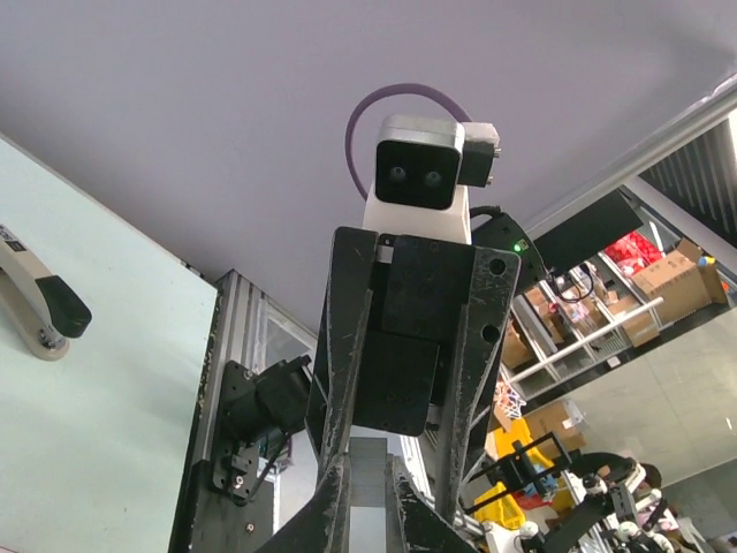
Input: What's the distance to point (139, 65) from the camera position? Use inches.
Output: 22 inches
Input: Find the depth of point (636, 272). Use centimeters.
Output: 354 centimeters
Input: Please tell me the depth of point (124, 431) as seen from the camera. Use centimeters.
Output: 42 centimeters
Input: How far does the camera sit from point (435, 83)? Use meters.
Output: 0.61 meters
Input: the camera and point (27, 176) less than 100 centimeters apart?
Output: yes
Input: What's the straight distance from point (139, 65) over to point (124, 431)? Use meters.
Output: 0.44 meters
